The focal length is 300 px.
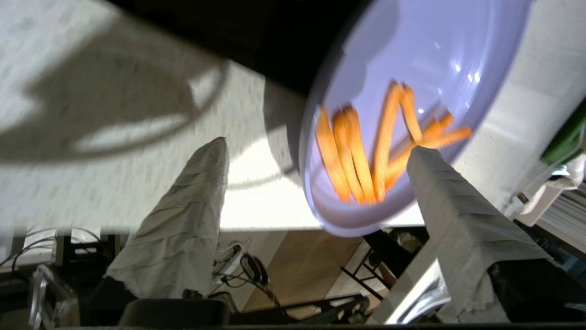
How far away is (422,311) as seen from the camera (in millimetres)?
745

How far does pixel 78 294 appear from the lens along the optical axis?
377mm

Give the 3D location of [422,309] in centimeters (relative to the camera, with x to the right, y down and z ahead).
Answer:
(31.3, 34.8, 73.4)

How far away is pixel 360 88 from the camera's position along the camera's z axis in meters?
0.186

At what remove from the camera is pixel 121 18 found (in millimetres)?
105

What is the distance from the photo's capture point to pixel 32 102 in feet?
0.342

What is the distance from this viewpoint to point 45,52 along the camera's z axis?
9.9 centimetres

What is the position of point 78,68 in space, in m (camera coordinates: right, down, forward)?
(-0.077, -0.036, 0.106)

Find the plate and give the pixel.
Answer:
(412, 55)

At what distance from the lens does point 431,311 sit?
0.804 m

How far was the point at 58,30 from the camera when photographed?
0.098 metres
